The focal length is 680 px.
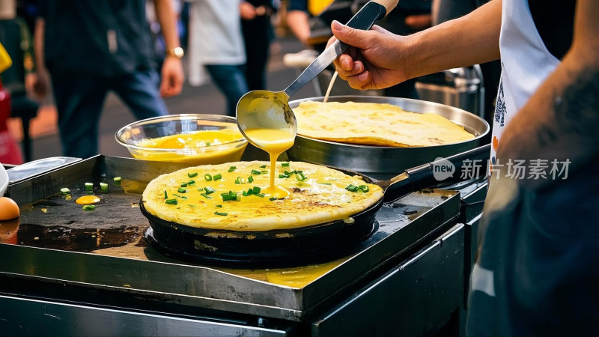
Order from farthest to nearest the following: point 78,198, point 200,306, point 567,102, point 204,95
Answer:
point 204,95
point 78,198
point 200,306
point 567,102

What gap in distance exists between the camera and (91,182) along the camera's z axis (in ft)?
7.37

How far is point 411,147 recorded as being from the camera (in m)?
2.18

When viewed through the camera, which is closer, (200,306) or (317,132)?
(200,306)

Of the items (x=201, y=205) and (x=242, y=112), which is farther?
(x=242, y=112)

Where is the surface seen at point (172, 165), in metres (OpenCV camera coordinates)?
(-0.41, -0.01, 2.23)

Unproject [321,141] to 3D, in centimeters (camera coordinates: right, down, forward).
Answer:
(7, -9, 229)

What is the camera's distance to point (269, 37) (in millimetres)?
6773

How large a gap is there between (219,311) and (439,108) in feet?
5.43

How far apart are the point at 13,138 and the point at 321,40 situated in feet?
6.87

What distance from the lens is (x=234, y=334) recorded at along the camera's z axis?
144cm

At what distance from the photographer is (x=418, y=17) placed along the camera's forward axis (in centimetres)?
398

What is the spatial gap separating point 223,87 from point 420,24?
223 centimetres

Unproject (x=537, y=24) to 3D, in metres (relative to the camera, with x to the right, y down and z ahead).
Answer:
(0.53, -0.32, 1.53)

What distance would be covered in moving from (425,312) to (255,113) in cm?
79

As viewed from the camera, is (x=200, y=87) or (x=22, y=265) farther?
(x=200, y=87)

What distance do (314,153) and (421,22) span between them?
194cm

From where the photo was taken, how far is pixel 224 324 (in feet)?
4.74

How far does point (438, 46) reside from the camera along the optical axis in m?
2.21

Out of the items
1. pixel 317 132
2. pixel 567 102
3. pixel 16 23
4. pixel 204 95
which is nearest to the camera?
pixel 567 102

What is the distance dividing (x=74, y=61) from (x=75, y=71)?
0.06 meters

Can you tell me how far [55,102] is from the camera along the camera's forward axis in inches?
168

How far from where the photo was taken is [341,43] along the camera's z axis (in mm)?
2252
